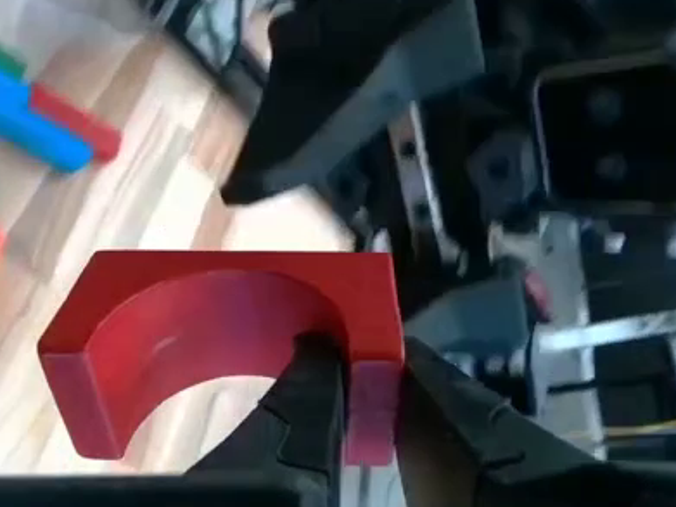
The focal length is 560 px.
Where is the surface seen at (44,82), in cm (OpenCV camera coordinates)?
(-22.0, -12.8, 41.0)

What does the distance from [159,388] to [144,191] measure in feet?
1.232

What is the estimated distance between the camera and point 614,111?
165 mm

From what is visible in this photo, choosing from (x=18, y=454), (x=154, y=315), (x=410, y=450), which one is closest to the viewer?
(x=410, y=450)

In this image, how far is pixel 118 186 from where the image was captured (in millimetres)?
443

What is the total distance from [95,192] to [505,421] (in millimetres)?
414

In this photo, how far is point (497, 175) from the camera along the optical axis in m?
0.180

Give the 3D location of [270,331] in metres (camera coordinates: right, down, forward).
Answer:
(-0.014, 0.016, 0.118)

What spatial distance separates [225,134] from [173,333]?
48.6cm

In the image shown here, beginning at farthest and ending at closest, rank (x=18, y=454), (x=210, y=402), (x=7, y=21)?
(x=210, y=402) → (x=7, y=21) → (x=18, y=454)

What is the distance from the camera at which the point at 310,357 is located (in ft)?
0.306

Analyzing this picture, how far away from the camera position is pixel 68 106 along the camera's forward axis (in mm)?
402

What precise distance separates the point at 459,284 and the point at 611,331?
4.315 meters

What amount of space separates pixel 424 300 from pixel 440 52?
0.245 feet

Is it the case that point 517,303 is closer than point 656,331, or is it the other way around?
point 517,303

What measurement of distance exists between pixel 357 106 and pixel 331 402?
0.258 ft

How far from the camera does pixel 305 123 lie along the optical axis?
130mm

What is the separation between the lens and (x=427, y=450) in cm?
7.8

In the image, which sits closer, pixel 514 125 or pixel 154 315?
pixel 154 315

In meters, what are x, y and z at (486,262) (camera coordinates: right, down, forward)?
(0.049, 0.003, 0.189)

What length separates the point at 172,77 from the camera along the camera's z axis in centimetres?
52.8

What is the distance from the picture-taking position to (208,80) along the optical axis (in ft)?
1.877

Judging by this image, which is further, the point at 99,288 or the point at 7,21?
the point at 7,21
